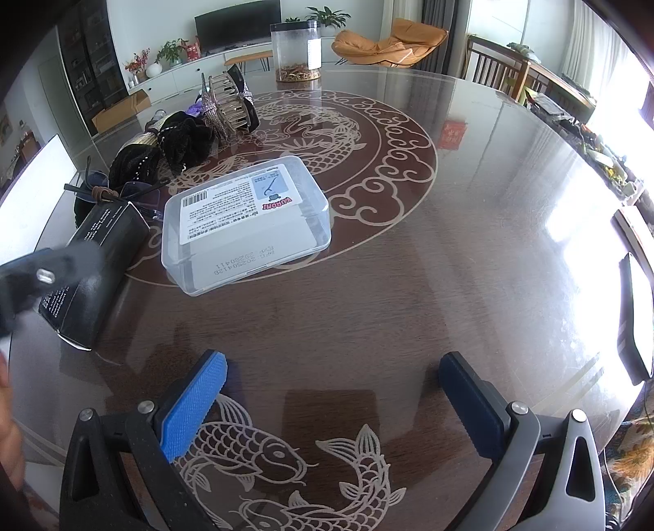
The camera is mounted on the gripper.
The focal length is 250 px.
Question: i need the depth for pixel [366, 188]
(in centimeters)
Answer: approximately 18 centimeters

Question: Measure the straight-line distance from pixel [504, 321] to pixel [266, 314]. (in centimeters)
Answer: approximately 14 centimeters

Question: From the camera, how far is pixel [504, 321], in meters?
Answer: approximately 0.12 meters

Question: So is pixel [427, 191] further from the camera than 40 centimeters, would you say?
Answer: no

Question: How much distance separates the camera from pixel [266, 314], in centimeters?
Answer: approximately 13 centimeters

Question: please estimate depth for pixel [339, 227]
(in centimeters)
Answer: approximately 16 centimeters

